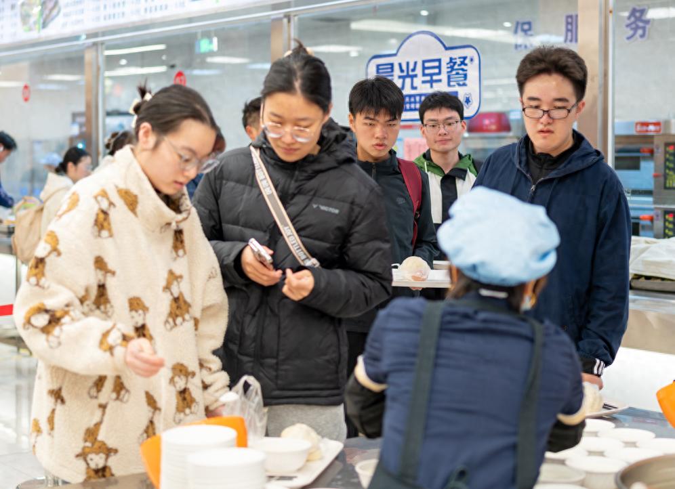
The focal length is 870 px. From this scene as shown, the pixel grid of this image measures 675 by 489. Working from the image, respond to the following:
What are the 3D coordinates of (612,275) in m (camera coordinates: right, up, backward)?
(0.80, -0.09, -2.52)

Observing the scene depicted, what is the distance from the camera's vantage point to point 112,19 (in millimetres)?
7121

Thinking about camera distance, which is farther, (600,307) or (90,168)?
(90,168)

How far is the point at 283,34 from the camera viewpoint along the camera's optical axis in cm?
643

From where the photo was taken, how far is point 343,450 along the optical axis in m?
2.12

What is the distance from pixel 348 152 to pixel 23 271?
6901mm

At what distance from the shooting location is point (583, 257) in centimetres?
254

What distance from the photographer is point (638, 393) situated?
14.6 feet

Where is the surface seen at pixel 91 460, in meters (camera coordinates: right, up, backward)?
(-0.56, -0.49, -1.98)

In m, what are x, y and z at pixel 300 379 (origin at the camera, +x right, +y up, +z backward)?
(-0.10, -0.36, -2.30)

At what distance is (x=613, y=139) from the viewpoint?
16.1ft

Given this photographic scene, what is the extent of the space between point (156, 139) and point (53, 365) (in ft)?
1.86

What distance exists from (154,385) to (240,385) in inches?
8.0

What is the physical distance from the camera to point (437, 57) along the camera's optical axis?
18.5 feet

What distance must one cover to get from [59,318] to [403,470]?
32.5 inches

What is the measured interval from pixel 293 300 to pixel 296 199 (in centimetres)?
27

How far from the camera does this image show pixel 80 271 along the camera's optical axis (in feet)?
6.20

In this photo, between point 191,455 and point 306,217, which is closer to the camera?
point 191,455

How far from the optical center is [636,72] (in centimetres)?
552

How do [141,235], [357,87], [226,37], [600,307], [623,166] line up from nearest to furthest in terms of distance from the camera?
[141,235] → [600,307] → [357,87] → [623,166] → [226,37]

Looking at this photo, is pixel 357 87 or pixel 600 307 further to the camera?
pixel 357 87

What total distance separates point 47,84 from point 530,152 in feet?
24.9

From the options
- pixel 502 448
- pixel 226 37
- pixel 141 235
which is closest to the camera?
pixel 502 448
